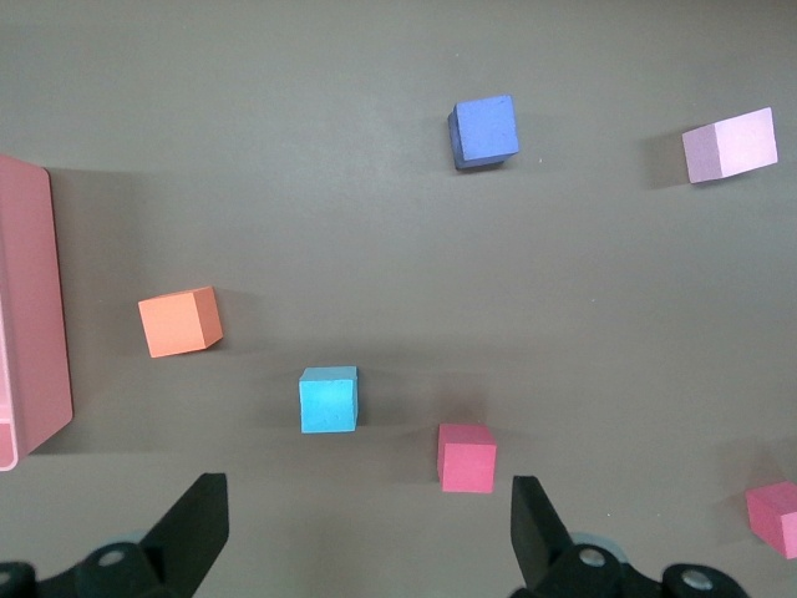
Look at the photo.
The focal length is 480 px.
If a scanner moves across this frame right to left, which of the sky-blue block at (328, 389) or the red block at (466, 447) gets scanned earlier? the red block
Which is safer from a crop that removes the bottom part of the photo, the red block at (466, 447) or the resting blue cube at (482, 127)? the resting blue cube
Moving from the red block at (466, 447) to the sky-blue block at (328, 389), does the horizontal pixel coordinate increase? no
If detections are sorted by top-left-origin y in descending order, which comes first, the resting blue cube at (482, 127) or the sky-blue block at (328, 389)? the sky-blue block
